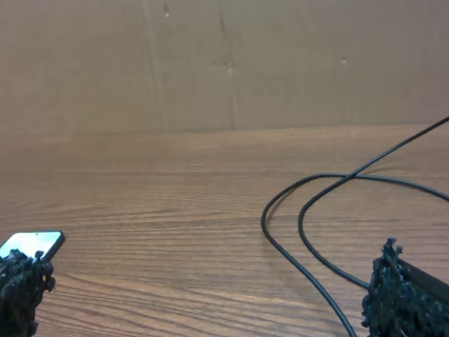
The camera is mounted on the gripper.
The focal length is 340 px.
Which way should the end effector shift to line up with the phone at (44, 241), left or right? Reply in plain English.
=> Left!
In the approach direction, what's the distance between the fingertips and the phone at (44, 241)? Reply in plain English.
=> About 0.256 metres.
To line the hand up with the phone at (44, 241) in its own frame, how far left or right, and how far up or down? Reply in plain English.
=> Shift 0.202 metres left and 0.207 metres down.
